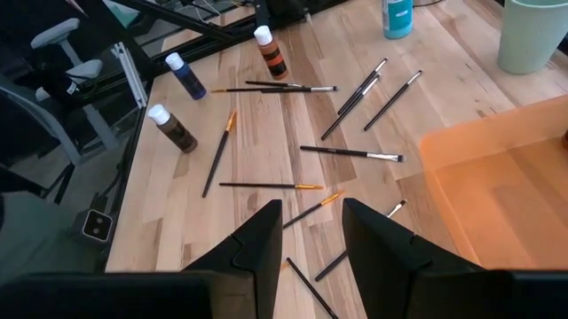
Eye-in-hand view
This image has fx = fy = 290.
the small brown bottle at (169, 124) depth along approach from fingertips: 0.359 m.
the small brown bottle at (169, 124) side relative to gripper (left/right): Left.
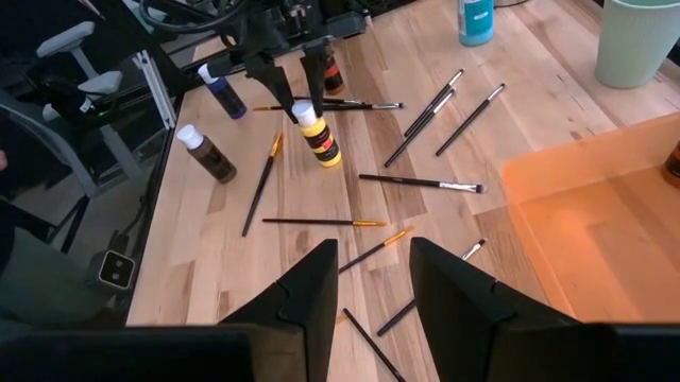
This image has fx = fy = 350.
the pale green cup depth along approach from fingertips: 0.271 m.
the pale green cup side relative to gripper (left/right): Right.
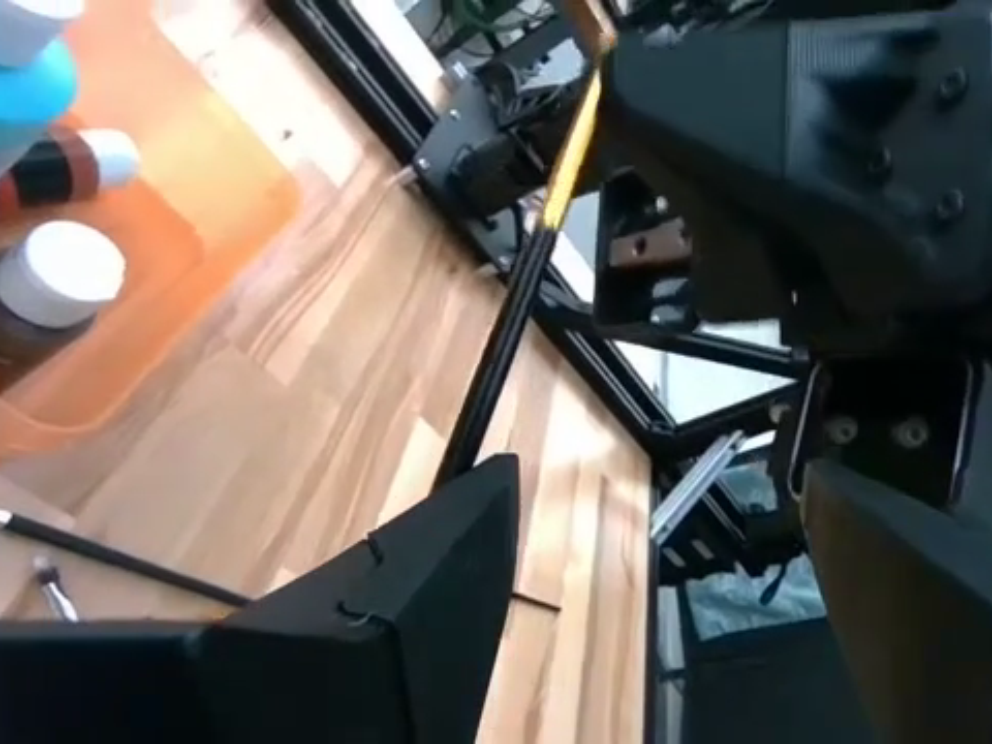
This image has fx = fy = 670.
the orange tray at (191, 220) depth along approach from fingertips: 0.268 m.
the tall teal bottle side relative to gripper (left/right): Left.
